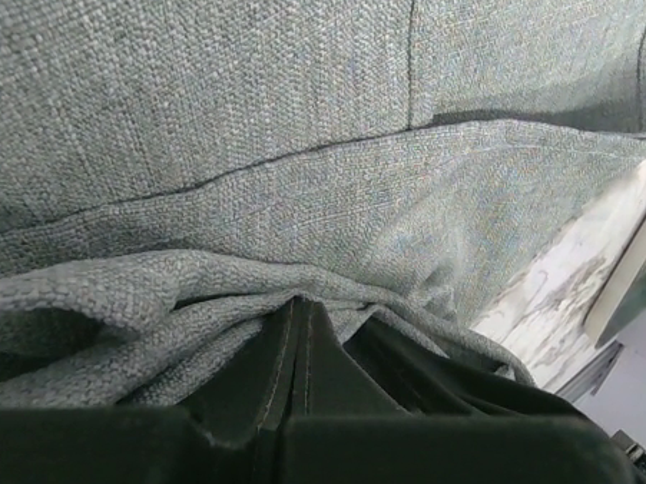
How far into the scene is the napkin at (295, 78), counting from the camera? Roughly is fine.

4 in

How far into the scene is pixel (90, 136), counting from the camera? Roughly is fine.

4 in

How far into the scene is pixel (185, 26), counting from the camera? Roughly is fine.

4 in

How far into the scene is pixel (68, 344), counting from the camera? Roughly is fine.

4 in

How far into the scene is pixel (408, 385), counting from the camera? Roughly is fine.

6 in

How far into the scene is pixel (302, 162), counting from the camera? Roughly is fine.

5 in

